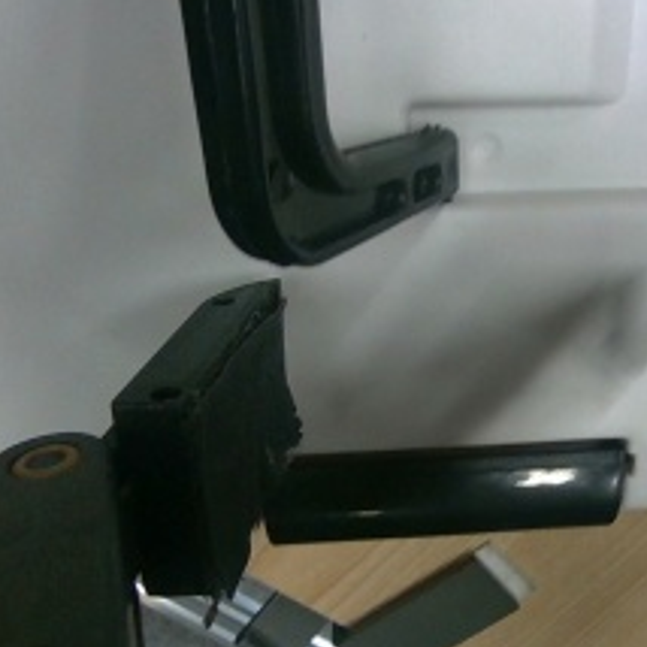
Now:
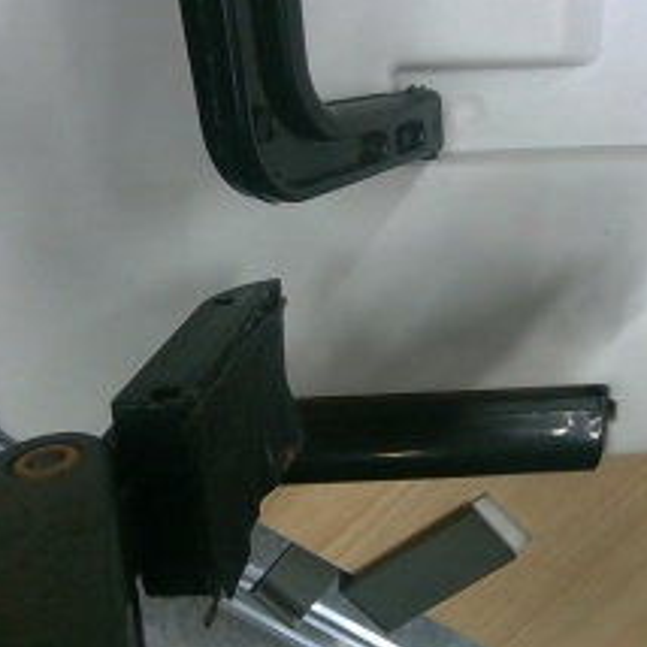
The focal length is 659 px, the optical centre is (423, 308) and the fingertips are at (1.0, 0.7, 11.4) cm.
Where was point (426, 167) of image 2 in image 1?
[440, 211]
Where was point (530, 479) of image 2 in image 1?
[536, 530]
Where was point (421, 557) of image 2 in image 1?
[420, 608]
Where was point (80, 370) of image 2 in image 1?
[47, 398]
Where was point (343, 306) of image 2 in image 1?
[346, 358]
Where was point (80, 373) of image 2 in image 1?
[47, 401]
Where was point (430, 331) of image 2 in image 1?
[436, 381]
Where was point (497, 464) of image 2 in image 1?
[506, 520]
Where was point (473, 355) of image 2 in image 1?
[478, 406]
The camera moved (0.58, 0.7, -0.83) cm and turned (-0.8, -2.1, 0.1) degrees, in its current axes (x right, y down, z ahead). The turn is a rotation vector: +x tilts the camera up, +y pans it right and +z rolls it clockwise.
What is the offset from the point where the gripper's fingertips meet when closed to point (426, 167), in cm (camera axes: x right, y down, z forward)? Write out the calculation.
Same point in image 1: (440, 211)
Lens distortion: small
Without the rotation = (440, 211) rotated by (0.8, 2.1, -0.1) degrees = (464, 201)
Shift in x = 464 - 426 = 38 px
Pixels from centre = 464 - 423 = 41 px
Depth = (focal length * move right - pixels from centre * move ahead) / shift = (659 * 0.58 - 41 * (-0.83)) / 38 = (382.22 - (-34.03)) / 38 = 416.25 / 38 = 11.0 cm
Right of the camera = (x - centre x) * depth / focal length = (426 - 423) * 11.0 / 659 = 0.1 cm
Down from the camera = (y - centre y) * depth / focal length = (167 - 308) * 11.0 / 659 = -2.4 cm
Offset = (right, down, depth) - fingertips = (0.1, -2.4, 11.0) - (1.0, 0.7, 11.4) = (-0.9, -3.1, -0.4) cm
Would the fingertips close on that exact spot? no
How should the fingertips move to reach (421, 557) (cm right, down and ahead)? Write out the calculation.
Same point in image 1: (420, 608)
Lens distortion: small
Without the rotation = (420, 608) rotated by (0.8, 2.1, -0.1) degrees = (445, 597)
Shift in y = 597 - 557 = 40 px
Pixels from centre = 597 - 308 = 289 px
Depth = (focal length * move down - pixels from centre * move ahead) / shift = (659 * 0.7 - 289 * (-0.83)) / 40 = (461.3 - (-239.87)) / 40 = 701.17 / 40 = 17.5 cm
Right of the camera = (x - centre x) * depth / focal length = (421 - 423) * 17.5 / 659 = -0.1 cm
Down from the camera = (y - centre y) * depth / focal length = (557 - 308) * 17.5 / 659 = 6.6 cm
Offset = (right, down, depth) - fingertips = (-0.1, 6.6, 17.5) - (1.0, 0.7, 11.4) = (-1.1, 5.9, 6.1) cm
Would the fingertips close on that exact spot? no
